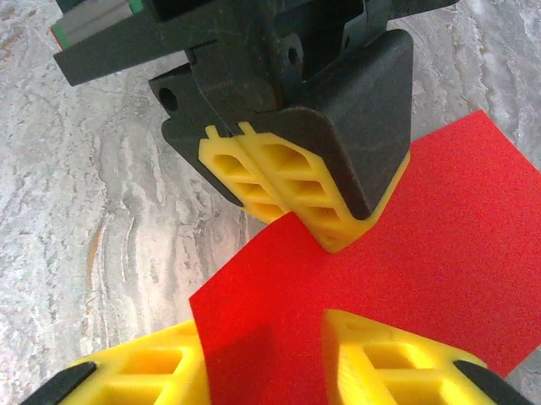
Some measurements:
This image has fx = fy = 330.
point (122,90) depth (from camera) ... 0.147 m
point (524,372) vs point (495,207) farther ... point (495,207)
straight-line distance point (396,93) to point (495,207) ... 0.109 m
